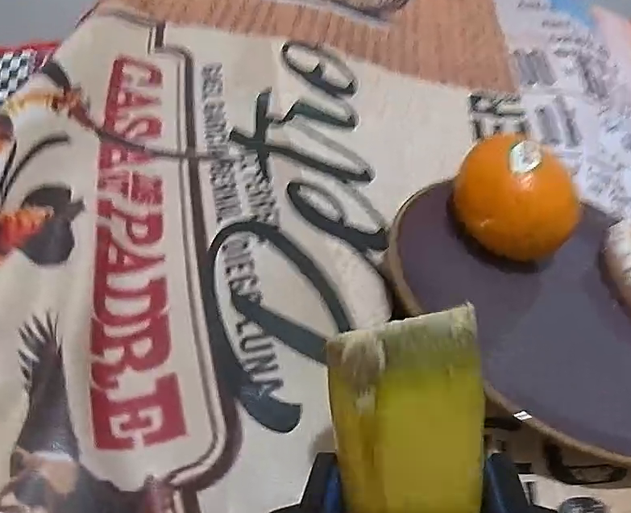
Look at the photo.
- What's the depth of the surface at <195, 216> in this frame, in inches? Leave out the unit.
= 9.7
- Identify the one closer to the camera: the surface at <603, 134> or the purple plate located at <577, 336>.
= purple plate located at <577, 336>
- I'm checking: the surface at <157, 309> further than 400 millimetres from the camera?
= No.
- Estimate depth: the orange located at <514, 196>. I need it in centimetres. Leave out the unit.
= 21.2
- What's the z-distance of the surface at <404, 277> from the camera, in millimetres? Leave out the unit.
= 198
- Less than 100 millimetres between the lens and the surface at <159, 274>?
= No.
